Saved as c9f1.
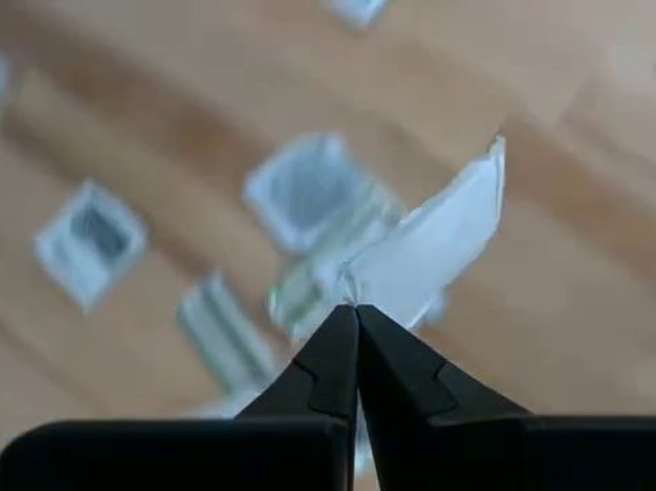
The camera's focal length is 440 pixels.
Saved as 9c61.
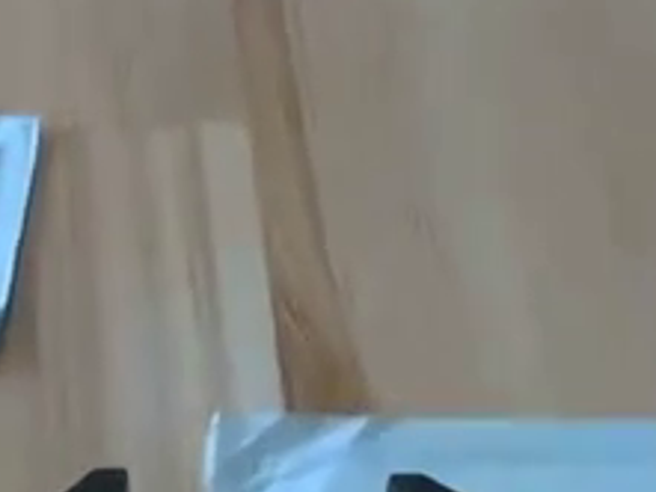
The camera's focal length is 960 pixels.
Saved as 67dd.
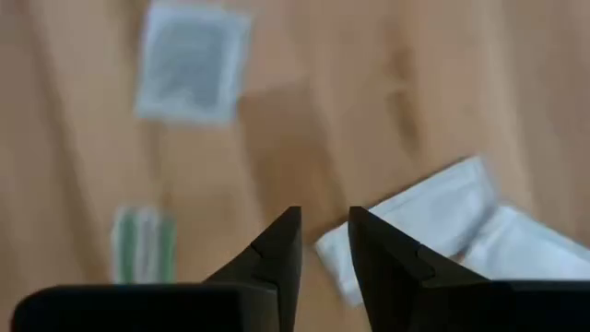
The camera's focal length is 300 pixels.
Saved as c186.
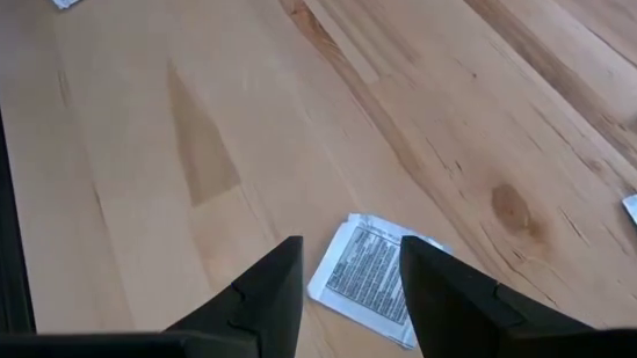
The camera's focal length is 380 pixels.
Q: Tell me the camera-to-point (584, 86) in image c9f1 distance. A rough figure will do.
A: Looking through the camera, point (584, 86) in image c9f1 is about 22 centimeters away.
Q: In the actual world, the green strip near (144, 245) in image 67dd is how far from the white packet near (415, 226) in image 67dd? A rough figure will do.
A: Measured in 3D, the distance from the green strip near (144, 245) in image 67dd to the white packet near (415, 226) in image 67dd is 14 centimeters.
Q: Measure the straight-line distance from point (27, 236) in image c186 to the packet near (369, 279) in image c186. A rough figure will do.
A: Measured in 3D, the distance from point (27, 236) in image c186 to the packet near (369, 279) in image c186 is 20 centimeters.
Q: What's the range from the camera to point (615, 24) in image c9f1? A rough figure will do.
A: Measured from the camera, point (615, 24) in image c9f1 is 21 centimeters away.
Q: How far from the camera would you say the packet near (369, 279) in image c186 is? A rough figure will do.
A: The packet near (369, 279) in image c186 has a depth from the camera of 18 centimeters.
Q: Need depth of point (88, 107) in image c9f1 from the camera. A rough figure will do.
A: From the lens, point (88, 107) in image c9f1 is about 25 centimeters away.
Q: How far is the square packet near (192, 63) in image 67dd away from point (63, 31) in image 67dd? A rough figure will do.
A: The square packet near (192, 63) in image 67dd and point (63, 31) in image 67dd are 7 centimeters apart.
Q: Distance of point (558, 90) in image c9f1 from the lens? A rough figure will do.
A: Measured from the camera, point (558, 90) in image c9f1 is 22 centimeters away.
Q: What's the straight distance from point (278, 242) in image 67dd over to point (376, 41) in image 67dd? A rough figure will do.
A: The segment joining point (278, 242) in image 67dd and point (376, 41) in image 67dd has a length of 11 centimeters.
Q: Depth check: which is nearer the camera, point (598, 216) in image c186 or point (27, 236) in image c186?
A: Of point (27, 236) in image c186 and point (598, 216) in image c186, the one nearer the lens is point (598, 216) in image c186.
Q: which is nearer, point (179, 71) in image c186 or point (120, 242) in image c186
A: Comparing point (179, 71) in image c186 with point (120, 242) in image c186, the nearer to the camera is point (120, 242) in image c186.
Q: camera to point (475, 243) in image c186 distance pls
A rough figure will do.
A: The depth of point (475, 243) in image c186 is 18 centimeters.
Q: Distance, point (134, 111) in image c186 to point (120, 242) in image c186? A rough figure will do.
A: Point (134, 111) in image c186 and point (120, 242) in image c186 sit about 9 centimeters from each other.
